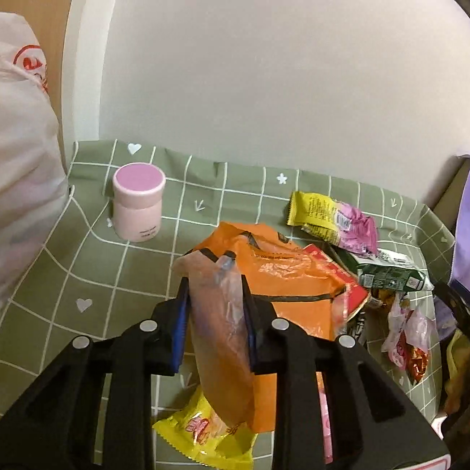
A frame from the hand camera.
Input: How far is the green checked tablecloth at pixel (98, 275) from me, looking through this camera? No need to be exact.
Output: 183 mm
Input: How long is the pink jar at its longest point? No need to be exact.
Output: 79 mm
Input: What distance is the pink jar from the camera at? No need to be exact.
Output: 185 mm
